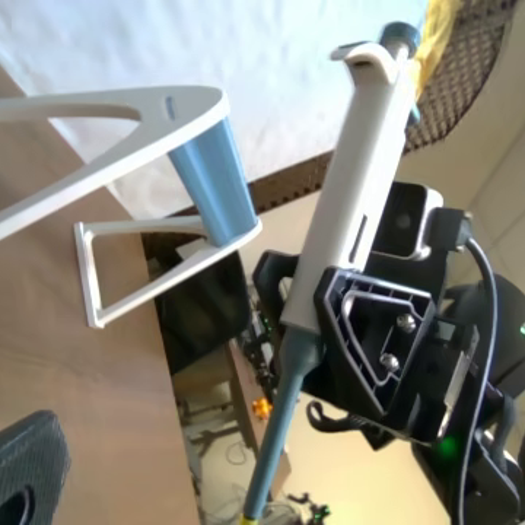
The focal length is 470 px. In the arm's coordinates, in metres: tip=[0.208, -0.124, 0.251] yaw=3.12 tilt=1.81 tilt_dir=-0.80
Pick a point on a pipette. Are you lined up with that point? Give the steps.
Pipette: at (356, 174)
Spot straight below the gripper: left of the picture
Gap right in the picture ~ -0.087 m, after correcting for the viewing angle (in raw pixels, the point is right of the landing spot)
Gap up in the picture ~ 0.065 m
Picture right, in the arm's axes = (cos(yaw), sin(yaw)) = (cos(3.12), sin(3.12)) = (-1.000, 0.022)
Picture up, in the arm's axes = (-sin(yaw), cos(yaw)) = (-0.022, -1.000)
Move = gap right * picture right + gap up * picture up = -0.087 * (-1.000, 0.022) + 0.065 * (-0.022, -1.000) = (0.086, -0.067) m
Goal = tip + move = (0.208, -0.124) + (0.086, -0.067) = (0.294, -0.191) m
Distance to move = sqrt(0.086**2 + (-0.067)**2) = 0.109 m
Lined up (within 0.02 m)? 0.109 >= 0.02, so no
